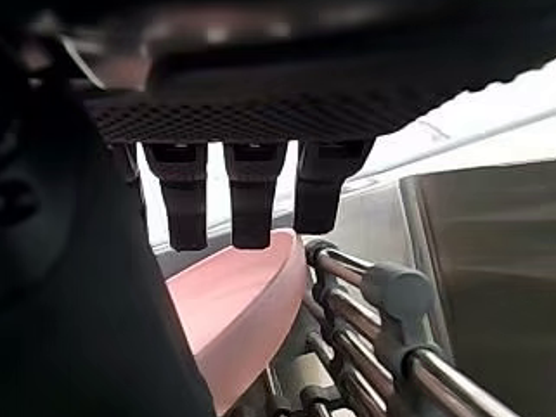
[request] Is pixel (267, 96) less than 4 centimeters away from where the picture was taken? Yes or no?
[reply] no
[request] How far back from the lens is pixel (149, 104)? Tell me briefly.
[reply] About 7.0 centimeters from the camera.
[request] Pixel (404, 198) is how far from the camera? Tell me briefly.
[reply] That's 29.7 centimeters.
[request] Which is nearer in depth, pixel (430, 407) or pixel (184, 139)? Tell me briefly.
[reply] That would be pixel (184, 139).
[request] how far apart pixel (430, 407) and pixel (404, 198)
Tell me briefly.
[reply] Somewhere around 20.1 centimeters.
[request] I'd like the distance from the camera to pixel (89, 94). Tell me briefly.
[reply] The depth is 6.5 centimeters.
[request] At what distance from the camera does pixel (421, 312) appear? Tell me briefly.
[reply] Roughly 10.7 centimeters from the viewpoint.
